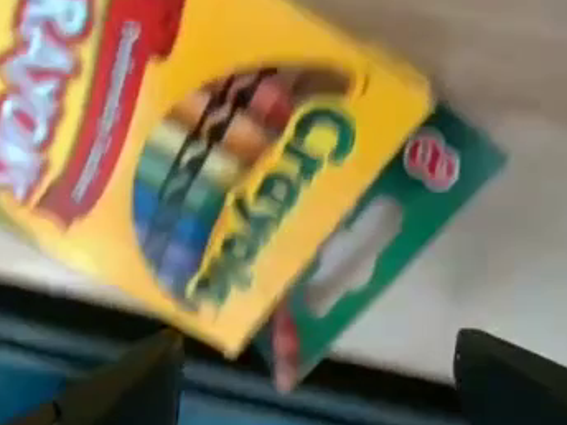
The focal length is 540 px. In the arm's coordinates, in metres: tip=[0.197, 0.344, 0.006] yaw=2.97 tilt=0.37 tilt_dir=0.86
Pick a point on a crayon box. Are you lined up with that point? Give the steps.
Crayon box: at (132, 107)
Going straight down, the gripper lands at: (335, 305)
Gap right in the picture ≈ -0.038 m
Gap up in the picture ≈ 0.044 m
Picture right, in the arm's axes = (cos(yaw), sin(yaw)) = (cos(2.97), sin(2.97)) = (-0.985, 0.171)
Picture up, in the arm's axes = (-sin(yaw), cos(yaw)) = (-0.171, -0.985)
Move = gap right × picture right + gap up × picture up = -0.038 × (-0.985, 0.171) + 0.044 × (-0.171, -0.985) = (0.030, -0.050) m
Goal = tip + move = (0.197, 0.344) + (0.030, -0.050) = (0.227, 0.294) m
Distance to move = √(0.030² + (-0.050)²) = 0.058 m
Lined up (within 0.02 m)? 0.058 ≥ 0.02, so no
